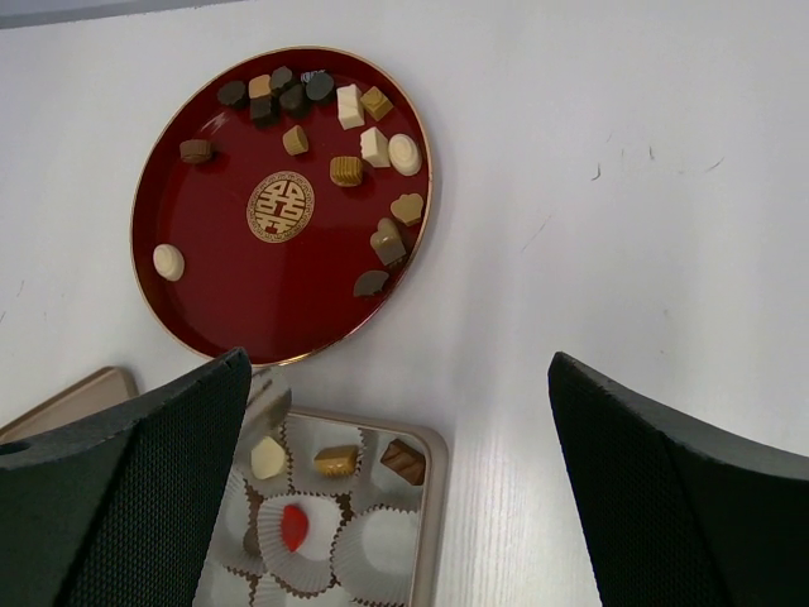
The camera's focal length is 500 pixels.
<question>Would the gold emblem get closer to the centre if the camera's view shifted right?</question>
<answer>No</answer>
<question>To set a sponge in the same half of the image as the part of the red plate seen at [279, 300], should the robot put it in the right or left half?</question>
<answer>Left</answer>
